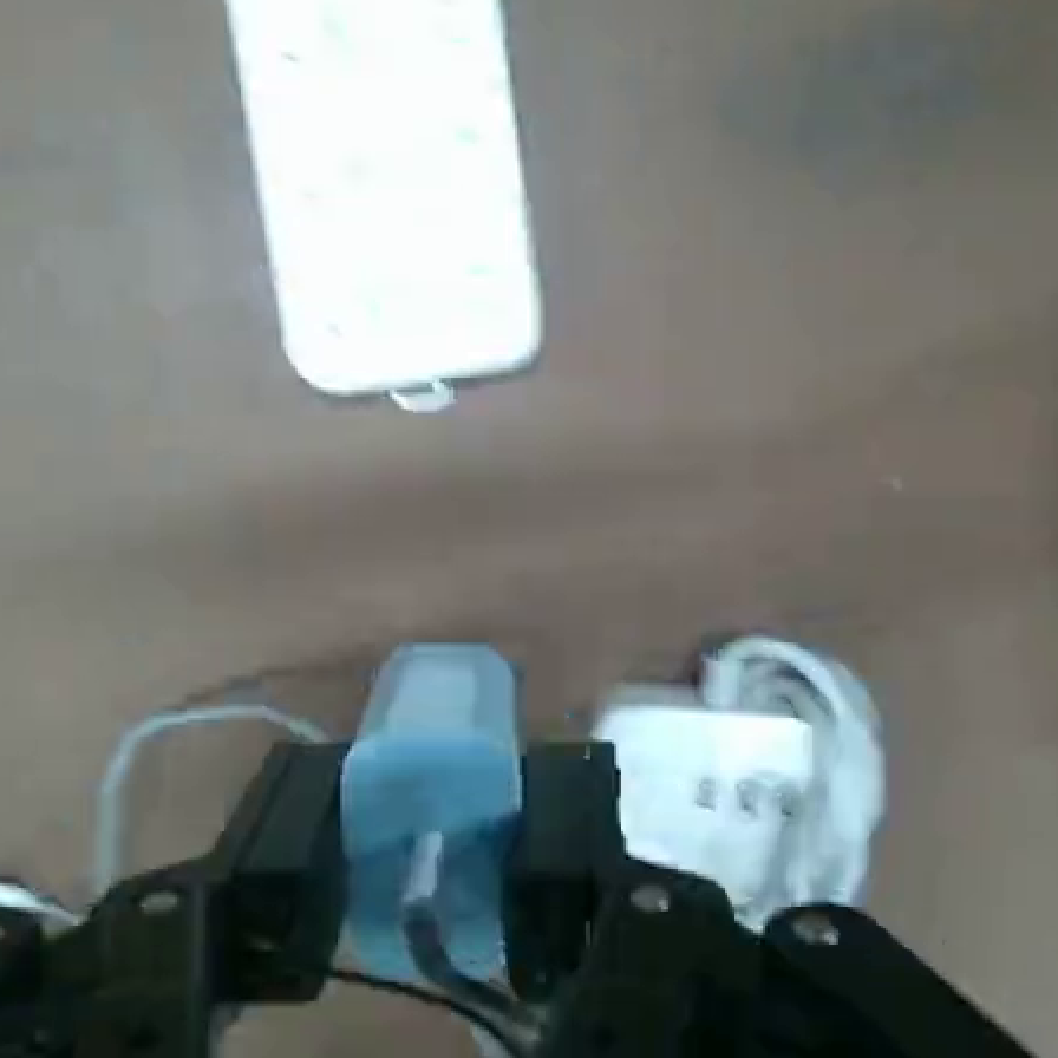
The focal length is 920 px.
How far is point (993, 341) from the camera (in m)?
0.349
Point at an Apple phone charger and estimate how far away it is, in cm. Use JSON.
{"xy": [428, 742], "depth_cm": 12.6}
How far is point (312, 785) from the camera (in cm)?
12.7
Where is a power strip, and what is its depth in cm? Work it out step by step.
Location: (374, 149)
Opposite edges: (255, 177), (517, 141)
Size in pixels = √((517 − 255)² + (177 − 141)²) = 264 px
Real size ≈ 8.3 cm
Depth = focal length × real size ÷ size in pixels = 920 × 8.3 ÷ 264 = 28.9 cm
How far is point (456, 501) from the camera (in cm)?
32.2
